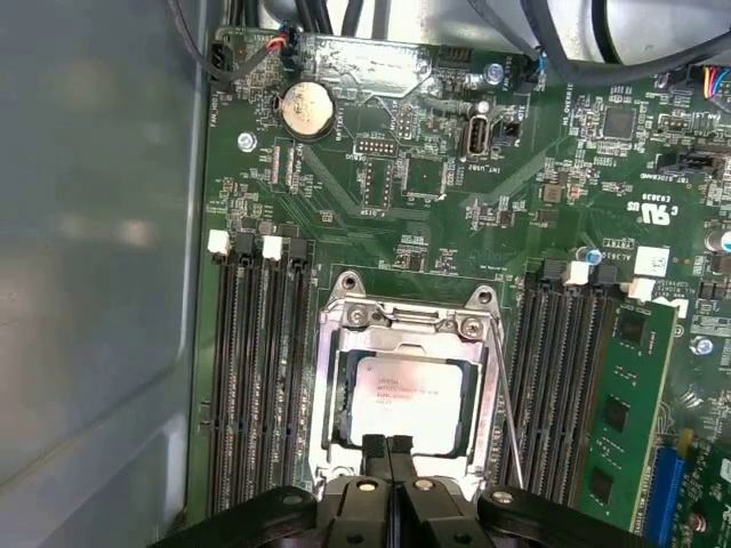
[request] please estimate depth for pixel (192, 444)
[reply] About 7.7 inches.
[request] How far into the scene is pixel (336, 227), counting from the camera?
[reply] About 7.3 inches.
[request] Measure how far pixel (210, 397) and pixel (460, 322) are from each other.
[reply] About 4.3 inches.
[request] What's the as-the-crow-flies distance from pixel (695, 377) to pixel (728, 420)?
[reply] About 1.0 inches.
[request] Would pixel (343, 35) be more than 14 inches from the camera in this shot? True or false?
[reply] False.
[request] What's the camera depth reading for pixel (460, 322)?
[reply] About 7.2 inches.
